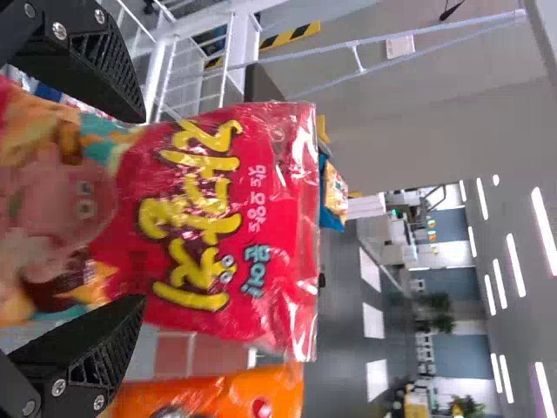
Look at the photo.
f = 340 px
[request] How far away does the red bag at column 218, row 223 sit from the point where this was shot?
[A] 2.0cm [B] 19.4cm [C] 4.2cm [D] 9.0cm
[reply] [B] 19.4cm
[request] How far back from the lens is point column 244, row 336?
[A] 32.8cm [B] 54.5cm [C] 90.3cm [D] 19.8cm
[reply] [D] 19.8cm
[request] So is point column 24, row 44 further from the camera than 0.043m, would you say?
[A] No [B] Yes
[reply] [B] Yes
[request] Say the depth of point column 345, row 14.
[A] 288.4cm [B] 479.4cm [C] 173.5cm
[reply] [C] 173.5cm
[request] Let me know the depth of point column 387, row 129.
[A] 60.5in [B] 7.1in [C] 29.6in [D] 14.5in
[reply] [A] 60.5in
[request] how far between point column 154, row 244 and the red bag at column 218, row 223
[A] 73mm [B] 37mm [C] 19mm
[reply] [B] 37mm
